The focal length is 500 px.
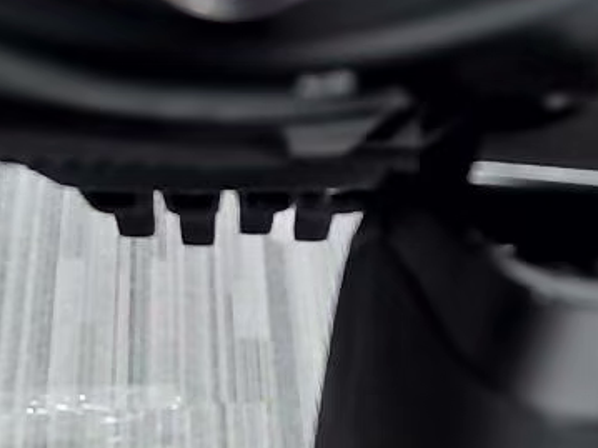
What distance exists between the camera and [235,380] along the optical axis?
24.03 inches

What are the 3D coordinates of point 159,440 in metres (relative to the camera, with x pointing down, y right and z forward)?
(0.256, -0.164, 0.547)

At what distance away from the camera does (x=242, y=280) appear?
0.67m

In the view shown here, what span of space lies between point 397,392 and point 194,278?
610 mm

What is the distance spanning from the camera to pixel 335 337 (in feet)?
0.27

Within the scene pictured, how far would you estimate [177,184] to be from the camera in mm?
66

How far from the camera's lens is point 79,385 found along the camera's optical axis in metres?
0.54

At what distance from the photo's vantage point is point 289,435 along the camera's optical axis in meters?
0.61

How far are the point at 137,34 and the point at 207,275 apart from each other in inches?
24.74

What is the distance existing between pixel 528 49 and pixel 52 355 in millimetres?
605

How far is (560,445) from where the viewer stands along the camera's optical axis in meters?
0.04

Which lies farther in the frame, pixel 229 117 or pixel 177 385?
pixel 177 385

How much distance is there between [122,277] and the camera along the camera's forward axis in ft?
2.00

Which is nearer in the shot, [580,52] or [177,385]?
[580,52]

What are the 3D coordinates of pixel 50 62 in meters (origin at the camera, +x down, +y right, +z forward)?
(-0.015, -0.023, 0.045)

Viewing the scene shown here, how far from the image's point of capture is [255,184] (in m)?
0.07

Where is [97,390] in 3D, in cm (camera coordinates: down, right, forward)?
(19.8, -23.6, 54.2)

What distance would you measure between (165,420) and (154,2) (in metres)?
0.59

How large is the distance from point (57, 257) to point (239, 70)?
625 millimetres

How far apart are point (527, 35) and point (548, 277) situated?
2.3cm

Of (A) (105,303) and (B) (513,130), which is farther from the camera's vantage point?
(A) (105,303)
